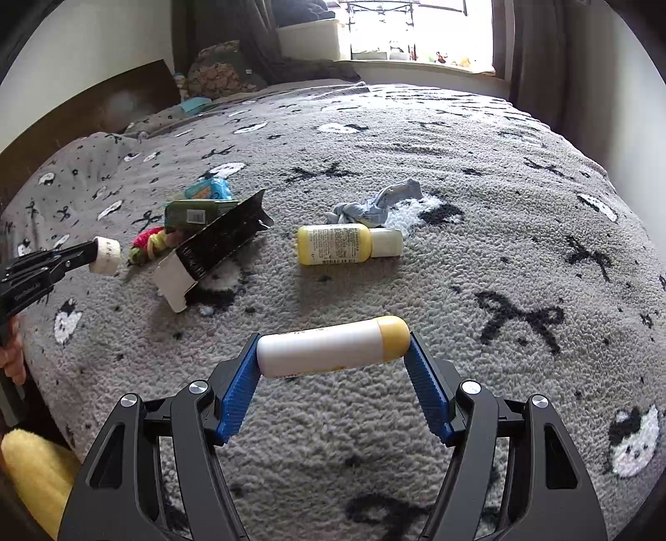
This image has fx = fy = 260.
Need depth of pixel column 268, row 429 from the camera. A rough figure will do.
12 centimeters
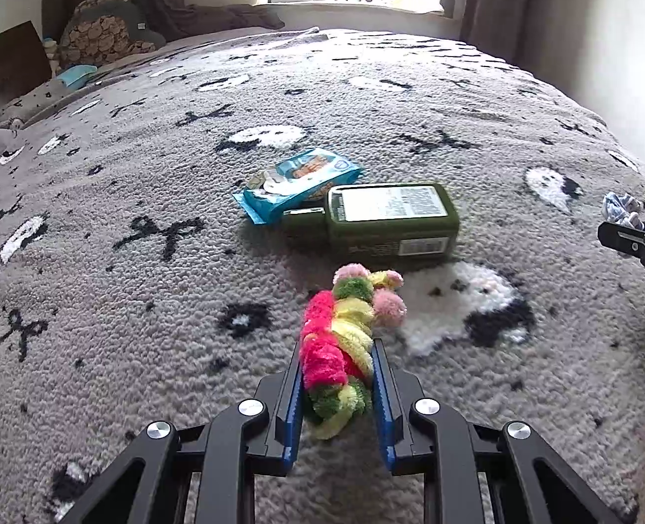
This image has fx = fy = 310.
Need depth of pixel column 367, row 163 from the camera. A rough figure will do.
26 centimeters
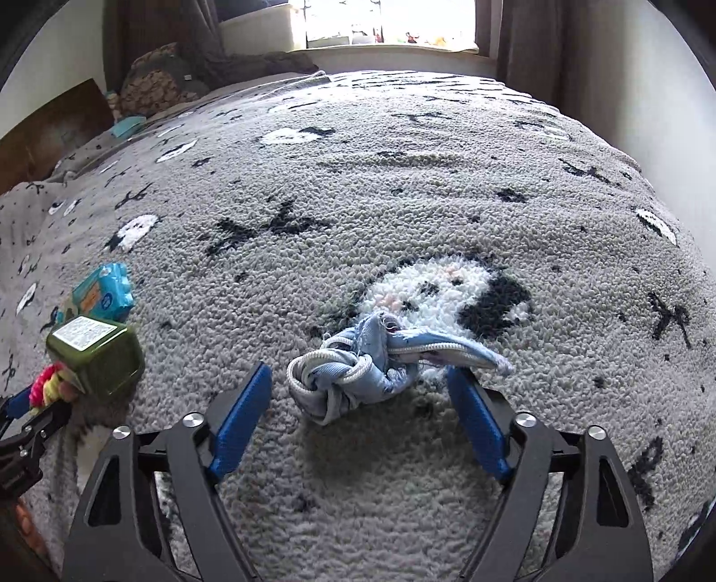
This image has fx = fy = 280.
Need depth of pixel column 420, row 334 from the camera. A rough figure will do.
11 centimeters
